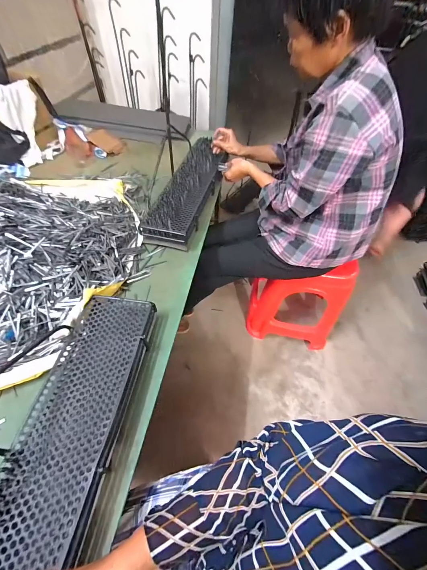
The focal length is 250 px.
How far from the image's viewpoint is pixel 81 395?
448 millimetres

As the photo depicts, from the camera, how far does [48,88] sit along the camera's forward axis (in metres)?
1.440

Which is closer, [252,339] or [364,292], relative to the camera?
[252,339]

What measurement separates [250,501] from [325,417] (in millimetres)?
948

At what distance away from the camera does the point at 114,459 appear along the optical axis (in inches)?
17.28

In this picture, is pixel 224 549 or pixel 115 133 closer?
pixel 224 549

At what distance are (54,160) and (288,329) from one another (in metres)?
1.257

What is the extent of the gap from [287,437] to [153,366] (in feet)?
1.094

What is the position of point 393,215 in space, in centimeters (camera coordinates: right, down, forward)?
(100.9, -38.8, 140.7)

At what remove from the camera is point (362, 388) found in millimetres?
1170

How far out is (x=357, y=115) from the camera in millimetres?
537

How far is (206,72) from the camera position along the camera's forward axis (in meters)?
1.768

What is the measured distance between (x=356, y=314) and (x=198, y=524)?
58.61 inches

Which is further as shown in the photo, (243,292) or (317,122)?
(243,292)

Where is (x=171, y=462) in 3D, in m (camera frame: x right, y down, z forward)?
(-0.169, 0.708, 1.004)

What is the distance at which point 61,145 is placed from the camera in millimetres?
1105

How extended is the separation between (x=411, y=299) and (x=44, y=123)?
2.045 meters

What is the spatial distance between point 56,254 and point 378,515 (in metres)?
0.743

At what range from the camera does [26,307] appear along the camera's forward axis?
1.889 feet

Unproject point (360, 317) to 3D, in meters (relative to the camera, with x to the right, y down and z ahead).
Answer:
(0.863, 0.188, 1.482)

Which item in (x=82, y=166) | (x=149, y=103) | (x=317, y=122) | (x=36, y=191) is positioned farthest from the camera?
(x=149, y=103)

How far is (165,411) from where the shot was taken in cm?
107.5

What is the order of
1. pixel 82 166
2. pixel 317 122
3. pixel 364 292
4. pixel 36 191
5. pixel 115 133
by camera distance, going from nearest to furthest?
pixel 317 122, pixel 36 191, pixel 82 166, pixel 115 133, pixel 364 292
